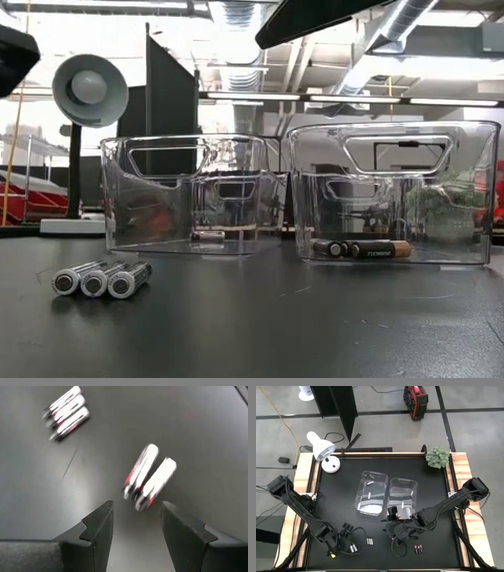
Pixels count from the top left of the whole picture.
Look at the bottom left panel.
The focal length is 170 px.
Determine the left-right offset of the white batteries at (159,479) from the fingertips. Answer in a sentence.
The left-right offset of the white batteries at (159,479) with respect to the end effector is 2.5 centimetres right.
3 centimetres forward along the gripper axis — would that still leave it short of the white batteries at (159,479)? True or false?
True.
